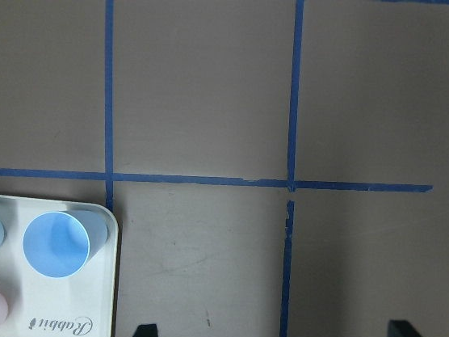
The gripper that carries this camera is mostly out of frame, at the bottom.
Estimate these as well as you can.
Is the cup near 60,240 leftward or rightward of the gripper?
left
How much more must the gripper move forward for its fingers to be level with the cup near 60,240? (in inches)
12.4
